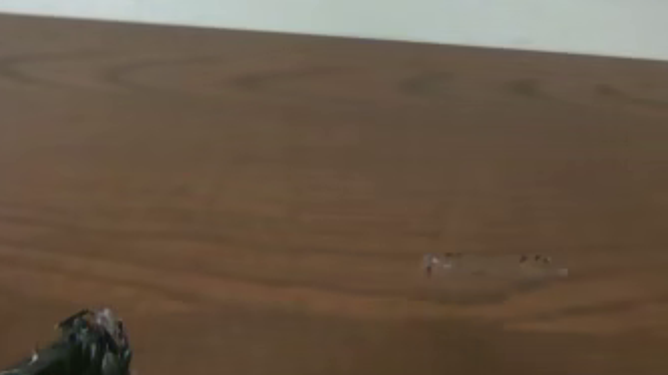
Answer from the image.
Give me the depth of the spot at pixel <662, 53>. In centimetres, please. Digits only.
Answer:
58
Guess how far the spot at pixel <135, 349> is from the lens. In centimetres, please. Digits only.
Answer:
32
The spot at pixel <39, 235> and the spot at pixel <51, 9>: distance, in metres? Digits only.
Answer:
0.34
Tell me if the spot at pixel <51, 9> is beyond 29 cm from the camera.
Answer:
yes
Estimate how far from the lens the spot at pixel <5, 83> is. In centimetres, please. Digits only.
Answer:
53
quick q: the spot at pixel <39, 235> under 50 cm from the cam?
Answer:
yes
